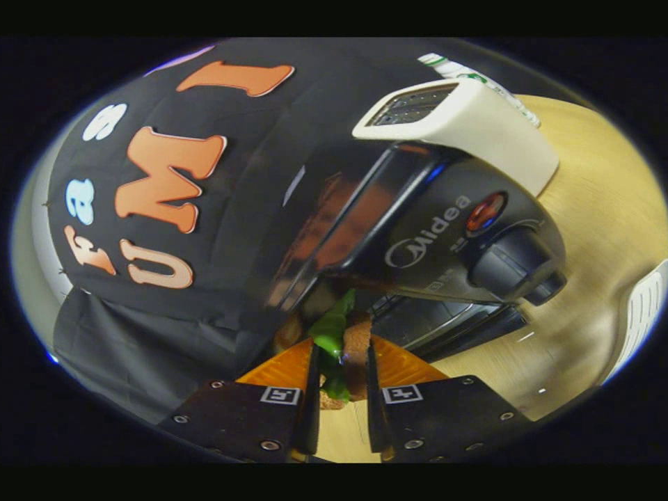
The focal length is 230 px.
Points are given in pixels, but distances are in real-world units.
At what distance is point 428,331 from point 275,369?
0.175 m

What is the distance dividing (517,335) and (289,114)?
0.620 m

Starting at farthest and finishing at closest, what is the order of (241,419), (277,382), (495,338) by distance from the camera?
(495,338) → (277,382) → (241,419)

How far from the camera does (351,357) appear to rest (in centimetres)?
10.8

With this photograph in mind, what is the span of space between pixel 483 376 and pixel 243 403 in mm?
222

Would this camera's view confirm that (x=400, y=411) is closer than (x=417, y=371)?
Yes

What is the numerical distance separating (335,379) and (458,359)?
0.166 metres

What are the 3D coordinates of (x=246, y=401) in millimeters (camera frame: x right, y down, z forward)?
(-33, 62, 61)

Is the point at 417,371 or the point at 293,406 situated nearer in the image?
the point at 293,406

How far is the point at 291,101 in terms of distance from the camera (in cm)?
42.6

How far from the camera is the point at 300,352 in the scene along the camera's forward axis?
11.2cm

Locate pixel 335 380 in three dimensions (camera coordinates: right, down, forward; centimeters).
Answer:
(0.0, 8.5, 11.1)

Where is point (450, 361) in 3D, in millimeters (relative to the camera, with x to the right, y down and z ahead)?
(129, 141, 201)

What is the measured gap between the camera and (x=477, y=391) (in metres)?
0.057

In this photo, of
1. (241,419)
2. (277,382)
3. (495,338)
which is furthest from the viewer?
(495,338)

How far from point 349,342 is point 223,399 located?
2.93 inches

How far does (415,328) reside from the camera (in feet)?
0.730

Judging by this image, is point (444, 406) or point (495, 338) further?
point (495, 338)

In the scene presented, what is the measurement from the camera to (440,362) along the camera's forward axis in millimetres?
212

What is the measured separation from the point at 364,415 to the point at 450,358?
0.679 ft

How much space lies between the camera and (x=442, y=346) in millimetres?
205

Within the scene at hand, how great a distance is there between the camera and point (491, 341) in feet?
0.550

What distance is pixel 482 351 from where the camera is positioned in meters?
0.172
